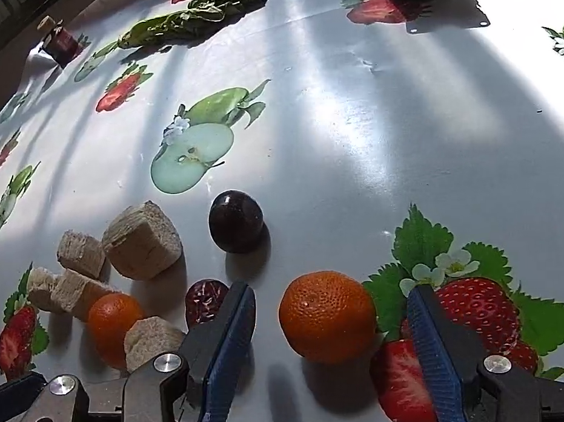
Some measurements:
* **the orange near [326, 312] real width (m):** 0.030
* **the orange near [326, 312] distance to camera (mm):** 109
